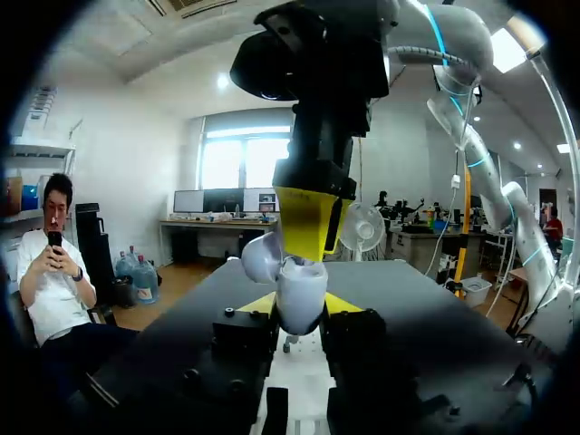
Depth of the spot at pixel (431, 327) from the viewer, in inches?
10

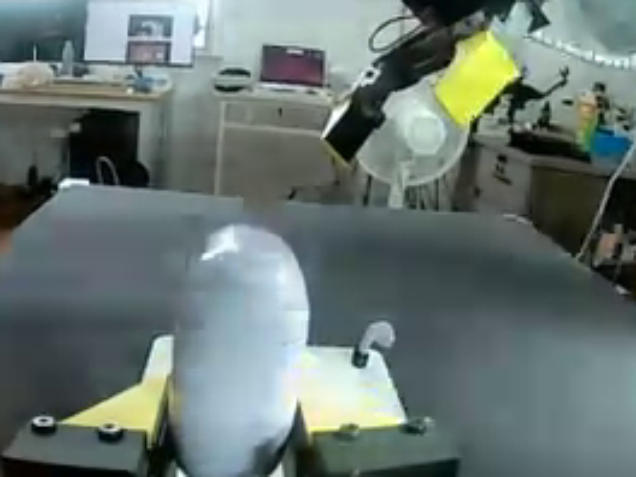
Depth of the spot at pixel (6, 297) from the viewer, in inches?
14

